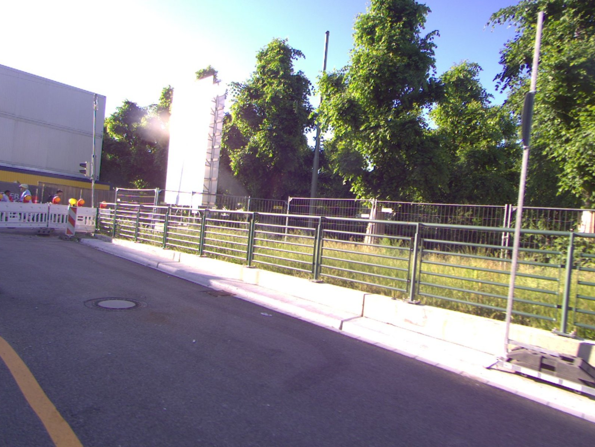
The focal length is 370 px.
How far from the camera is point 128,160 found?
95.9 ft

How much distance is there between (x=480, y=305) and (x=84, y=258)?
9763mm

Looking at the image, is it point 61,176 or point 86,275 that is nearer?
point 86,275

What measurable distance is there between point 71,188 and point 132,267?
1245cm

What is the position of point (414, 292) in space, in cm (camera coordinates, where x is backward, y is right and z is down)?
(-574, 187, 106)

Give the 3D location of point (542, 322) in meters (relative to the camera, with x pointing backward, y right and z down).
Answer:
(-4.90, 3.39, 1.30)

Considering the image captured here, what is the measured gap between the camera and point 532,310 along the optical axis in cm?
529

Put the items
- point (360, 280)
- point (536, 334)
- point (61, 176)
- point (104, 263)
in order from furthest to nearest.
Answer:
point (61, 176) > point (104, 263) > point (360, 280) > point (536, 334)

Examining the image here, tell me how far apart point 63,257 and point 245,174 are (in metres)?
9.46

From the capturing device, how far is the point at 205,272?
29.6 ft

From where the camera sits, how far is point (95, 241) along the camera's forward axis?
45.6 ft

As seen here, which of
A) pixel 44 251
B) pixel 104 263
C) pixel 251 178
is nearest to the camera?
pixel 104 263

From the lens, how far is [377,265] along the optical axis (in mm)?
7253

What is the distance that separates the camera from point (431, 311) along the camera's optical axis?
5281mm

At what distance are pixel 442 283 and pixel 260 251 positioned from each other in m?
4.81

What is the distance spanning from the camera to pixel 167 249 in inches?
443

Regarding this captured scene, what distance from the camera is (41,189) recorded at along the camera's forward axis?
719 inches

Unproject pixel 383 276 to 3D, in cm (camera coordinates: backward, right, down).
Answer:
(-604, 143, 86)

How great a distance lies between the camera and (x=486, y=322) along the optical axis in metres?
4.80

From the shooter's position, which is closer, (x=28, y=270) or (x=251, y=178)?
(x=28, y=270)

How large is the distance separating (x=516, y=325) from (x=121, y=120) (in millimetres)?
35718

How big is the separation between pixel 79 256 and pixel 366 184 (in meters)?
9.98

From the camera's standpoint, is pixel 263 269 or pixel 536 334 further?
pixel 263 269
